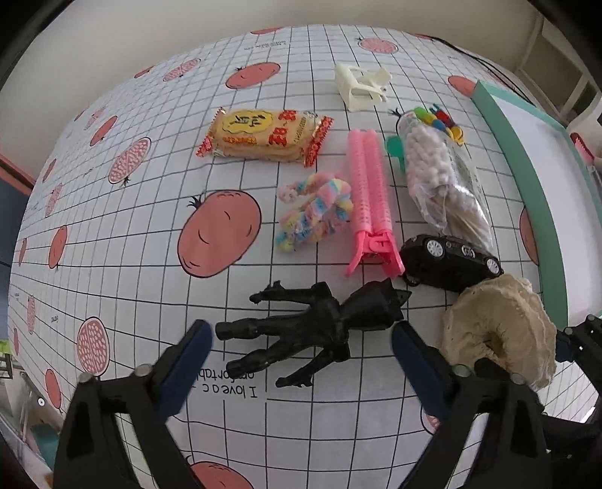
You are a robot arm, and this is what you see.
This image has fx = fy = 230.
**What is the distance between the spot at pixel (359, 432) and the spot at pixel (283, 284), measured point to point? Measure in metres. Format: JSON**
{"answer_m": 0.11}

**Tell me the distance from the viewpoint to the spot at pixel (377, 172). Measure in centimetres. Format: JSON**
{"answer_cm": 13}

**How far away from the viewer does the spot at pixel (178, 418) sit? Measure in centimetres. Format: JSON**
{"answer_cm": 13}

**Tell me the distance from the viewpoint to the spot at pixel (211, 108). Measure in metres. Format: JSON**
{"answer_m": 0.20}

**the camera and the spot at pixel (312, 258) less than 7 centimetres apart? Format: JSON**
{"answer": false}

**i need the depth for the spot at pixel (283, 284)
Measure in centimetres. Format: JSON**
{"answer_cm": 14}

